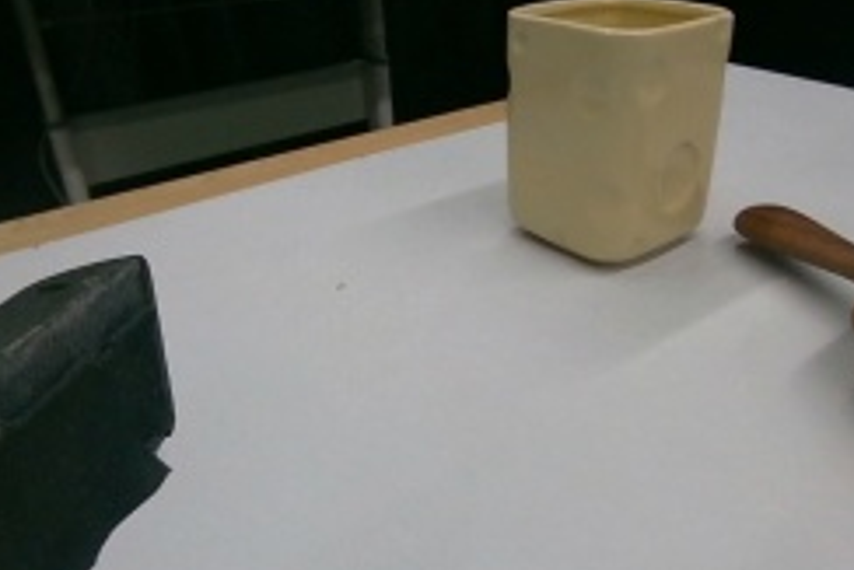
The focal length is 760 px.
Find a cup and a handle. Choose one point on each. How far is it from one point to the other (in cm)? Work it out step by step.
Cup: at (617, 57), depth ≈ 30.7 cm
Handle: at (771, 225), depth ≈ 35.2 cm
Gap in the image plane ≈ 10.1 cm
Depth gap = 35.2 - 30.7 = 4.5 cm
Distance = √(gap in the image plane² + depth gap²) = √(10.1² + 4.5²) = 11.1 cm
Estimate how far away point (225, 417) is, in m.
0.266
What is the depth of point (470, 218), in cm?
41.9
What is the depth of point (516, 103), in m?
0.353
